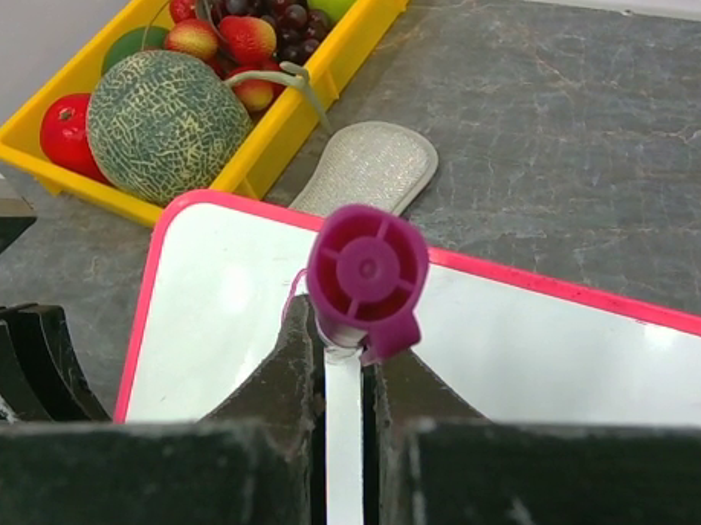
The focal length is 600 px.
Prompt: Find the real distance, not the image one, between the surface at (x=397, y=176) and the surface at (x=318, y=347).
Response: approx 13.7 in

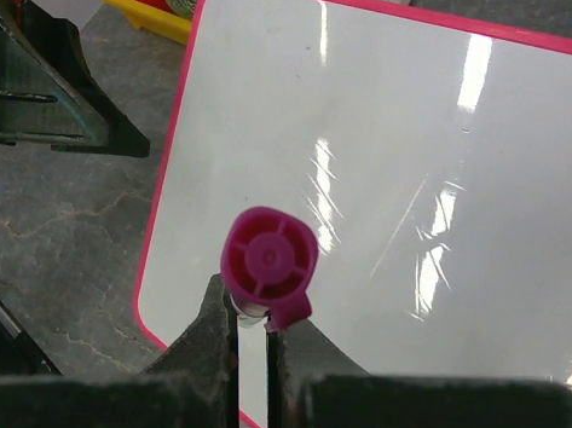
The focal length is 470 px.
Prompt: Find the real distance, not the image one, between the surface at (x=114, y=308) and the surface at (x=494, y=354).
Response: approx 13.1 in

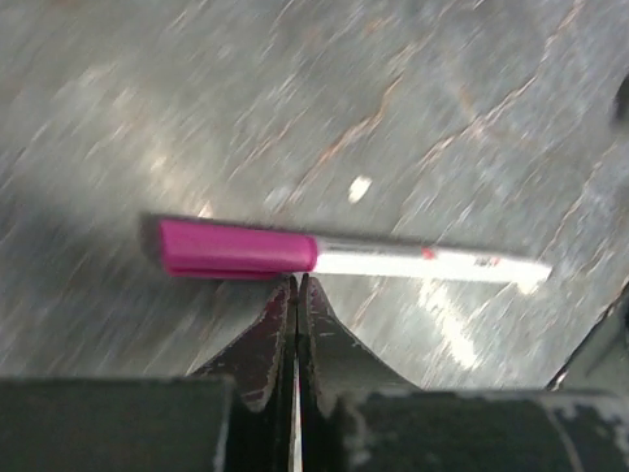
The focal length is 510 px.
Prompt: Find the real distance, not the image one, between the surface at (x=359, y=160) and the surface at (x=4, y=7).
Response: approx 3.9 in

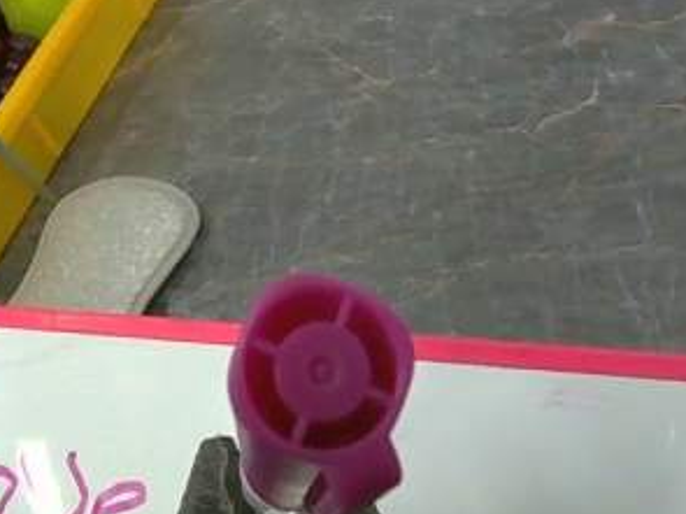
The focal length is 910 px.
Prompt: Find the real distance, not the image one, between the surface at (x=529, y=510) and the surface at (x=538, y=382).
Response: approx 1.1 in

